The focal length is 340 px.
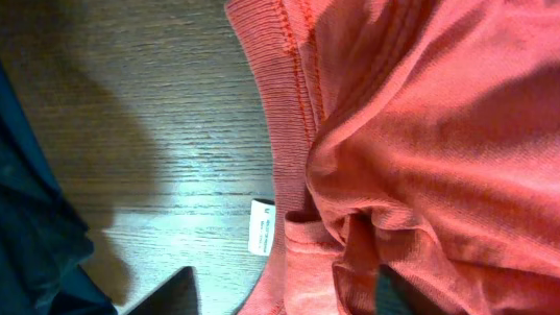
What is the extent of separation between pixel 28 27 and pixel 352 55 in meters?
0.121

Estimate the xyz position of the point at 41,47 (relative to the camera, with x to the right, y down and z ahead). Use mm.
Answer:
(-92, -43, 133)

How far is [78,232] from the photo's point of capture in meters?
0.174

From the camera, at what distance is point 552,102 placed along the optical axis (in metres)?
0.096

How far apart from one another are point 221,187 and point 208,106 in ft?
0.127

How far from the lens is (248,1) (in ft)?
0.346

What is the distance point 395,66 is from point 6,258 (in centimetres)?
16.3

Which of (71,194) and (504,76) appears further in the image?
(71,194)

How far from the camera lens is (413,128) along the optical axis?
0.108 metres

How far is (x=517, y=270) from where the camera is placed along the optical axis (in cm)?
12.6

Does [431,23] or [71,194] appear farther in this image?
[71,194]

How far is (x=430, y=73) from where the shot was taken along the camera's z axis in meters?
0.098

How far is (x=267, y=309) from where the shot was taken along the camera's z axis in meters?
0.192

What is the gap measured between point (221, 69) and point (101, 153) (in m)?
0.076

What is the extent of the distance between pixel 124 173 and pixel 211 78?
7.0cm

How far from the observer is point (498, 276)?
4.98 inches

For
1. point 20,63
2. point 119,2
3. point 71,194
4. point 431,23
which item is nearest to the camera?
point 431,23

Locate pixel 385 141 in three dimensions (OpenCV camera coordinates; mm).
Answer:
(35, -5, 111)

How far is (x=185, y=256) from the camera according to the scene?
18.4 cm

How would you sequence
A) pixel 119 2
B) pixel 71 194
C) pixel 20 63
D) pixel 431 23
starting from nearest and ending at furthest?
pixel 431 23 → pixel 119 2 → pixel 20 63 → pixel 71 194

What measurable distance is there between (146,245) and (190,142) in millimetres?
79

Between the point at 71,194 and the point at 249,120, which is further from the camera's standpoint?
the point at 71,194

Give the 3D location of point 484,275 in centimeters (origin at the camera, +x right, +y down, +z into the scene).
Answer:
(7.9, 4.6, 12.6)
